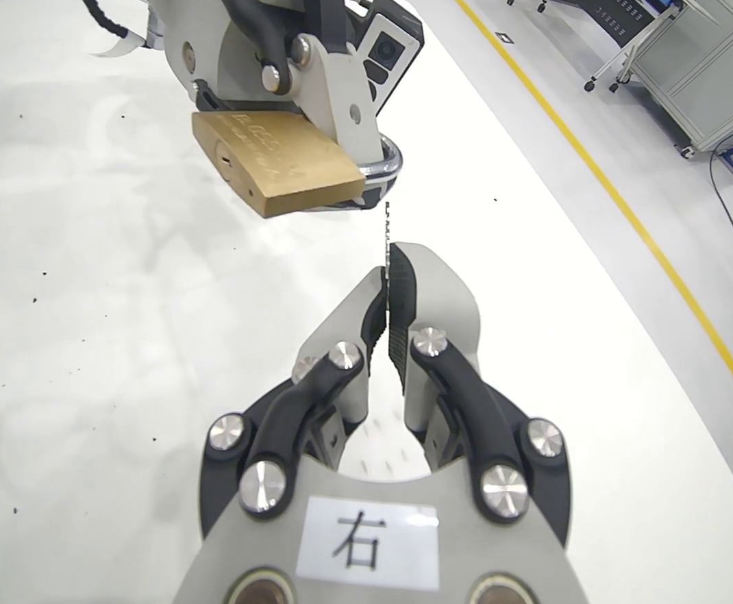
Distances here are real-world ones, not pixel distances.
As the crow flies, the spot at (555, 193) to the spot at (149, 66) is 1.729 m.
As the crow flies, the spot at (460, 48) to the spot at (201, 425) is 2.436 m.
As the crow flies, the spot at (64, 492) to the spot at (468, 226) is 0.397 m.
